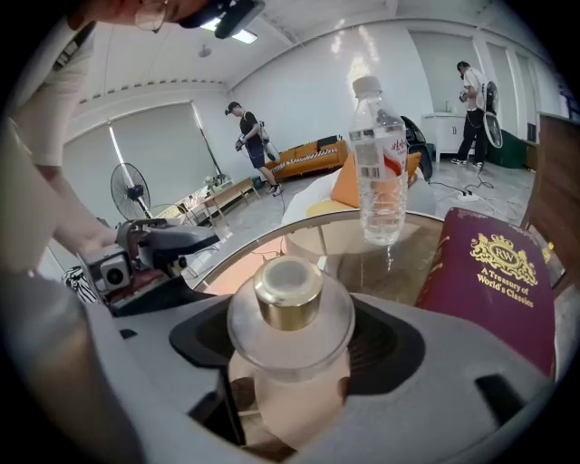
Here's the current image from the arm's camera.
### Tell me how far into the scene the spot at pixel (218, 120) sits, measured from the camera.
About 258.7 centimetres.

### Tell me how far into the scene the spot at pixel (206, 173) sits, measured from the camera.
About 276.6 centimetres.

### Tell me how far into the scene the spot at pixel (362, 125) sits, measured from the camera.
About 13.1 centimetres.

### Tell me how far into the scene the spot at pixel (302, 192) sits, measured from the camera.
About 118.1 centimetres.

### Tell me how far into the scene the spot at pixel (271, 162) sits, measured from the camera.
About 310.9 centimetres.

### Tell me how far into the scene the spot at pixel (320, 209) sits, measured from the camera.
About 92.0 centimetres.

